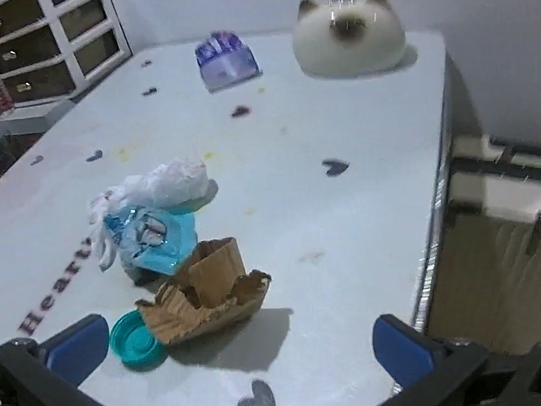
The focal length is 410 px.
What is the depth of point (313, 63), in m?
0.574
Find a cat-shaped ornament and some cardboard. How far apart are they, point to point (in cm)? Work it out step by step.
Cat-shaped ornament: at (355, 38), depth ≈ 51.6 cm
Cardboard: at (209, 293), depth ≈ 29.8 cm
Offset in the image plane ≈ 35.5 cm
Depth offset = 51.6 − 29.8 = 21.8 cm
Straight-line distance = √(offset in the image plane² + depth offset²) = √(35.5² + 21.8²) = 41.7 cm
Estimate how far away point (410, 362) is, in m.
0.098
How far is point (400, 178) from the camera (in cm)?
39.0
